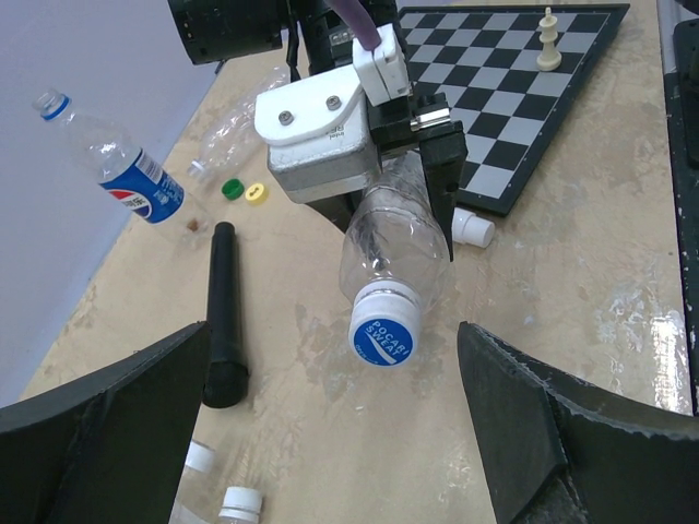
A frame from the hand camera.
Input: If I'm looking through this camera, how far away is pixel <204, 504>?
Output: about 374 mm
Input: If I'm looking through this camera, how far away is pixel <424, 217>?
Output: about 223 mm
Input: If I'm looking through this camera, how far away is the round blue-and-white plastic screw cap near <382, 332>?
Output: about 173 mm
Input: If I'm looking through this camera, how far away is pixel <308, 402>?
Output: about 390 mm
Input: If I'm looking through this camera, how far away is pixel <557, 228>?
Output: about 390 mm
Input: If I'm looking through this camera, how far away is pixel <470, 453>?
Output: about 320 mm
